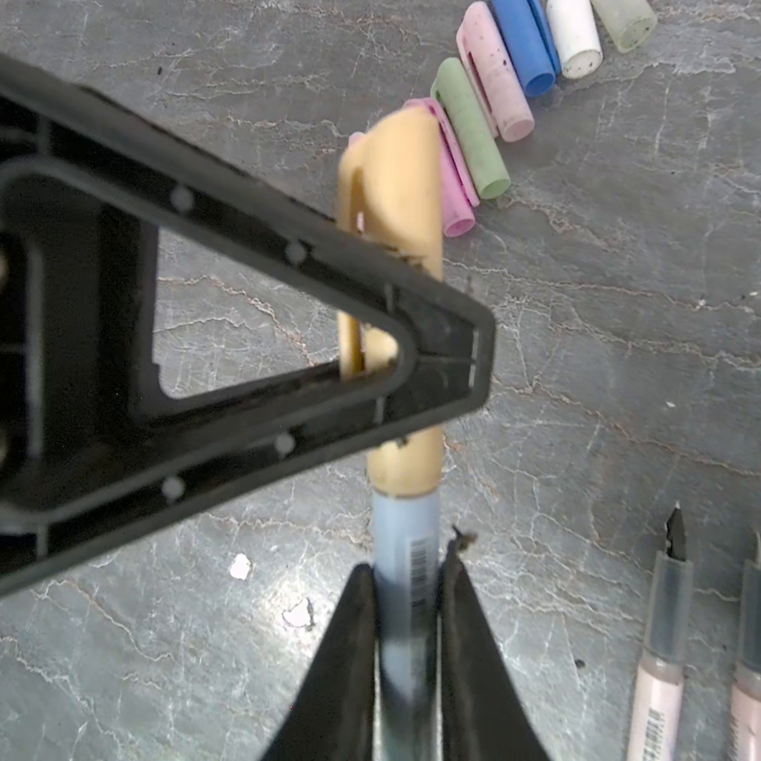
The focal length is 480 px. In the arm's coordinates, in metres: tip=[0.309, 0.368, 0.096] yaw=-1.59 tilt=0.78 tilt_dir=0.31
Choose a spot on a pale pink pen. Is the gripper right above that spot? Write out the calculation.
Pale pink pen: pixel (755, 696)
Spot straight below the gripper: (400, 595)
Gap right in the picture ≈ 0.080 m
Gap up in the picture ≈ -0.034 m
Picture right, in the arm's axes = (cos(yaw), sin(yaw)) = (cos(-1.59), sin(-1.59)) = (-0.019, -1.000)
Picture up, in the arm's axes = (-sin(yaw), cos(yaw)) = (1.000, -0.019)
Move = gap right × picture right + gap up × picture up = 0.080 × (-0.019, -1.000) + (-0.034) × (1.000, -0.019) = (-0.036, -0.079) m
New position = tip + move = (0.309, 0.368) + (-0.036, -0.079) = (0.273, 0.289) m
Length of the move = √((-0.036)² + (-0.079)²) = 0.087 m
Lined up (within 0.02 m)? 0.087 ≥ 0.02, so no
